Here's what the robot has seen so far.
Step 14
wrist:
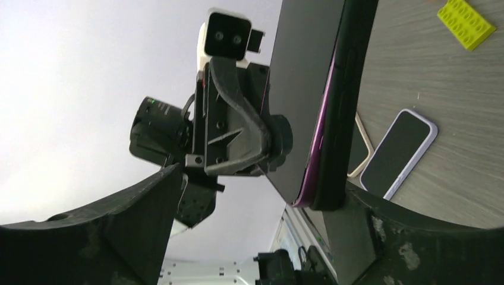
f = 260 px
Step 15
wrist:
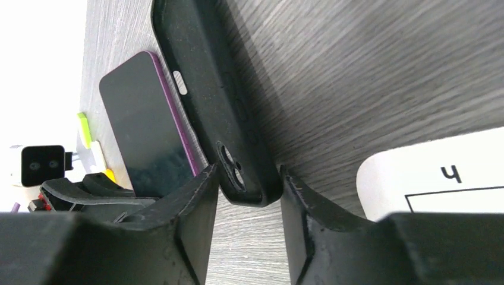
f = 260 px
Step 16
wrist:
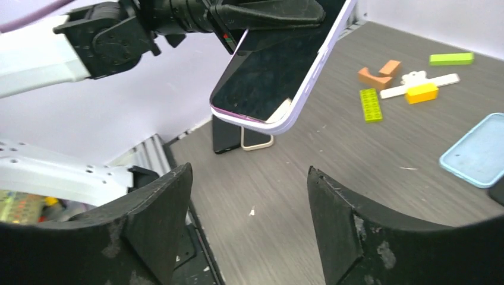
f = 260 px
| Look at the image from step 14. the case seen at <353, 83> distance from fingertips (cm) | 7.9 |
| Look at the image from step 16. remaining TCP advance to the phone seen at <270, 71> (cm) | 7.5 |
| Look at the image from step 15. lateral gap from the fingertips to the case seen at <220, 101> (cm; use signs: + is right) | -1.8 |
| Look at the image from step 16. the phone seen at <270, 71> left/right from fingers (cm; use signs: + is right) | 1.5 |
